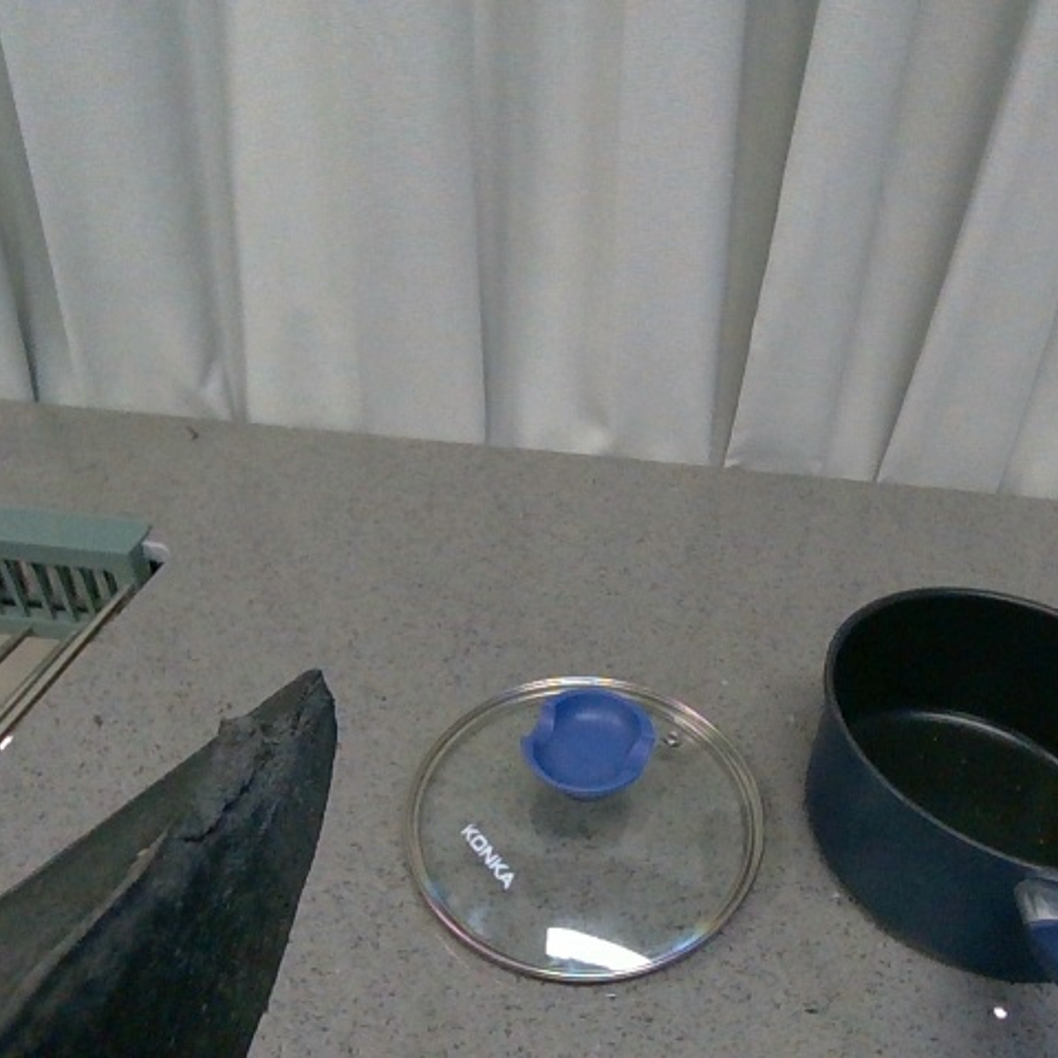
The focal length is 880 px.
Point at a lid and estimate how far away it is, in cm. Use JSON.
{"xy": [583, 827], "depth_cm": 41.7}
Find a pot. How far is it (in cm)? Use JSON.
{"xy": [924, 884], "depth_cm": 35.1}
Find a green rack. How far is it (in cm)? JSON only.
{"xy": [20, 578], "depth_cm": 61.3}
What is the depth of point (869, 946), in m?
0.375
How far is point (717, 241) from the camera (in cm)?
61.8
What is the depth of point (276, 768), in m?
0.082
